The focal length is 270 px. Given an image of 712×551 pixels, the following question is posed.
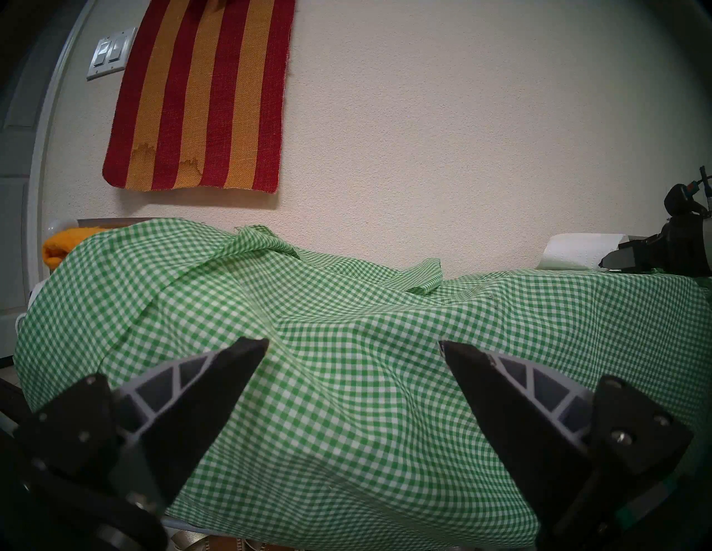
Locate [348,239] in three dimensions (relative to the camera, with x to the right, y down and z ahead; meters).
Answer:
(-0.009, -0.067, 0.515)

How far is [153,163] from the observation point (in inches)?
17.74

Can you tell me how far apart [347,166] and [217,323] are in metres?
0.429

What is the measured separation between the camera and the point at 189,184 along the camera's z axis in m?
0.461

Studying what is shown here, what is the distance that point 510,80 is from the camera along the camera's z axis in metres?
0.505

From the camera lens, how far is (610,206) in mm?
569

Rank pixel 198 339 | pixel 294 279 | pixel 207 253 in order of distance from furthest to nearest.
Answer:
pixel 294 279
pixel 207 253
pixel 198 339

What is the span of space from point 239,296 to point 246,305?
0.011 metres

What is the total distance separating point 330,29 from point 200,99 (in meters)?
0.285

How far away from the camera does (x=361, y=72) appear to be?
18.74 inches

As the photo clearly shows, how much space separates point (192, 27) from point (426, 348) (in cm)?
70.4

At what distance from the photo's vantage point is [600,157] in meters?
0.550

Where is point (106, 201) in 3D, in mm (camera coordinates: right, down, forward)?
(-495, -144, 459)

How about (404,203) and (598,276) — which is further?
(404,203)

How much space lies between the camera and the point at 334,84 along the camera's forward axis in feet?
1.559

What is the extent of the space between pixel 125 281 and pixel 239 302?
0.254 feet

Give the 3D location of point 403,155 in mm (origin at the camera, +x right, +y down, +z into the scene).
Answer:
(95, -228, 505)

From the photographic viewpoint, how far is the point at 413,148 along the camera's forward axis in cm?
50.5

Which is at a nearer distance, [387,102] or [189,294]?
[189,294]

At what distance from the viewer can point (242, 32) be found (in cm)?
43.7

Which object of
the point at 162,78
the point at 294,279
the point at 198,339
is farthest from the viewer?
the point at 162,78

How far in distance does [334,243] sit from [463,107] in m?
0.376
